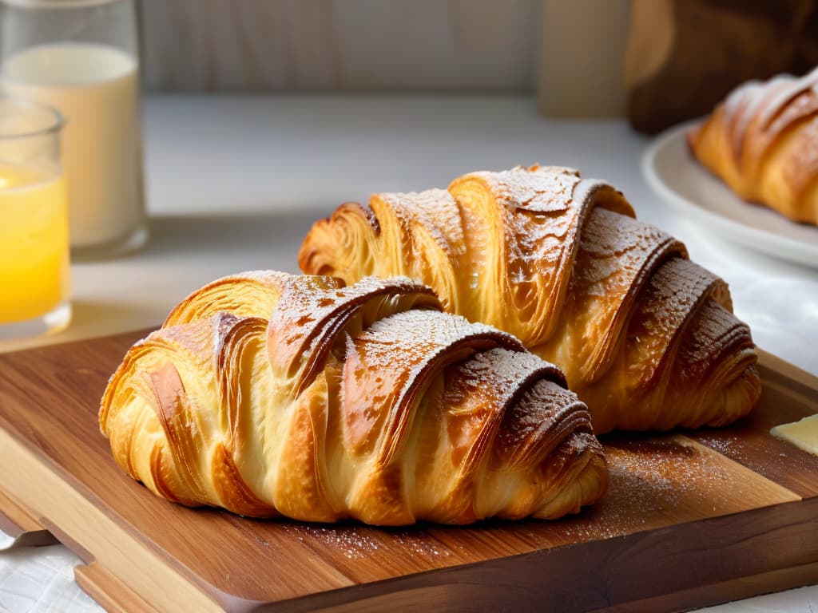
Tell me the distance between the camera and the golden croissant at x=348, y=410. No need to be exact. Approximately 55 cm.
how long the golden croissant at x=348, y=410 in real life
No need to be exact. Approximately 14 cm.
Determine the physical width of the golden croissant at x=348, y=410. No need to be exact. Approximately 7 cm.
